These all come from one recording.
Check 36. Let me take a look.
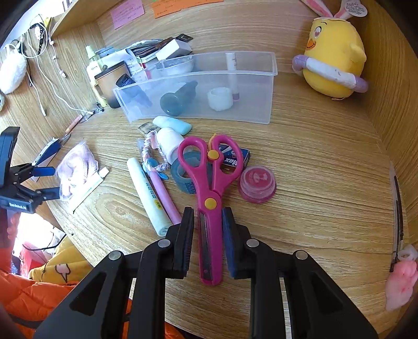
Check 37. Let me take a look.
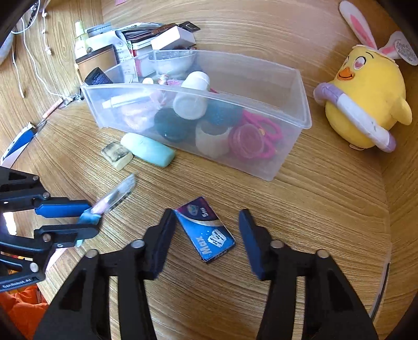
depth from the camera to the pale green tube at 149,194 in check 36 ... 14 cm
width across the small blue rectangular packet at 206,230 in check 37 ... 3 cm
